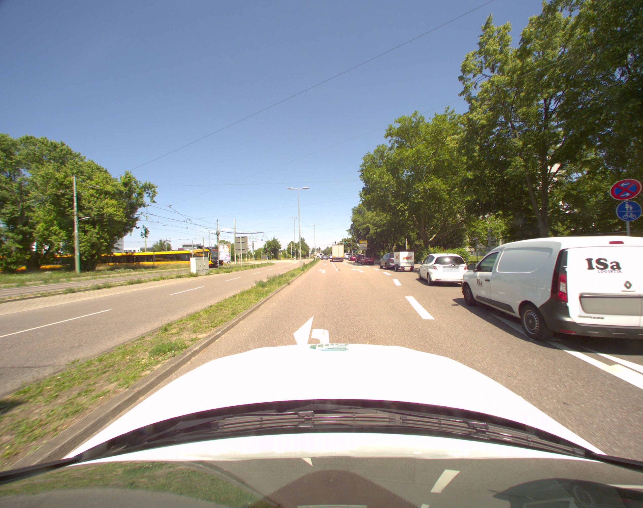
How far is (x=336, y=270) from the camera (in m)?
23.2

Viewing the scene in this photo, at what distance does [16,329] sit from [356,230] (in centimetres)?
5742

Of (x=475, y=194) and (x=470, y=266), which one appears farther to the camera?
(x=475, y=194)

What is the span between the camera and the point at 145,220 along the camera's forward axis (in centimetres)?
3847

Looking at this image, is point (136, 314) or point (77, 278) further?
point (77, 278)

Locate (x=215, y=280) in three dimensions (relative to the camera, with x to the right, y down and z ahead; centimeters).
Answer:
(-839, 205, 1822)

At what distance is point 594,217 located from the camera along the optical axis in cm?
3308

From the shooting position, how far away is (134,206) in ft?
111

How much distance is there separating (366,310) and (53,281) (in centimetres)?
2451

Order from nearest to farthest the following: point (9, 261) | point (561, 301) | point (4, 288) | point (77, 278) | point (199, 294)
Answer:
point (561, 301) < point (199, 294) < point (4, 288) < point (77, 278) < point (9, 261)

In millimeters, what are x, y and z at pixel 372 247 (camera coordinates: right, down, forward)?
(14000, -1551, 73030)

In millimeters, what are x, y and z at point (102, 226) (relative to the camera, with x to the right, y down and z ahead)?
(-26655, -3071, 28699)

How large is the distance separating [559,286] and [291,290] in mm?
8733

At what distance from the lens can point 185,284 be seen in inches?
637

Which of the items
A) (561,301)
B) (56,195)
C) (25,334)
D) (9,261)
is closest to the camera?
(561,301)

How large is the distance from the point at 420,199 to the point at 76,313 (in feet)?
96.0

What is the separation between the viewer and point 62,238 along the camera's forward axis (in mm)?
26538

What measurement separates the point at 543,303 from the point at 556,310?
7.0 inches

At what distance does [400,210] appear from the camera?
35.6 meters

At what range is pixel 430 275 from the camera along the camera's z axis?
36.5 feet

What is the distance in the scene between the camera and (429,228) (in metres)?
40.0

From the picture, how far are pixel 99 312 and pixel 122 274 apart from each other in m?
25.1

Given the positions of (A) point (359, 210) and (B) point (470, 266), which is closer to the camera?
(B) point (470, 266)
